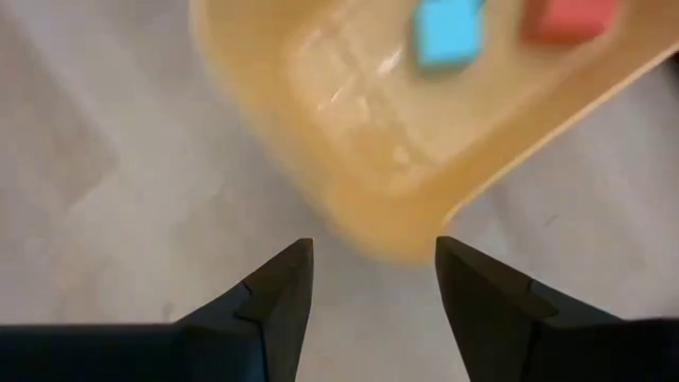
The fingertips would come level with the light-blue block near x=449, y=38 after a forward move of 8.9 centimetres.
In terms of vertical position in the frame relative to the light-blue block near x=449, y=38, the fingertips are further down.
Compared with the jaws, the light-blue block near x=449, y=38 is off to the right.
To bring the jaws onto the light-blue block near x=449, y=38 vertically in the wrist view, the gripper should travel 6.8 centimetres up.
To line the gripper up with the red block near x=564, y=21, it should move 9.8 centimetres right and 7.6 centimetres up.
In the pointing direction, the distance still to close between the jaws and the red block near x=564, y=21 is 8.9 centimetres.
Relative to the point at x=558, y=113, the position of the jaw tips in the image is lower.
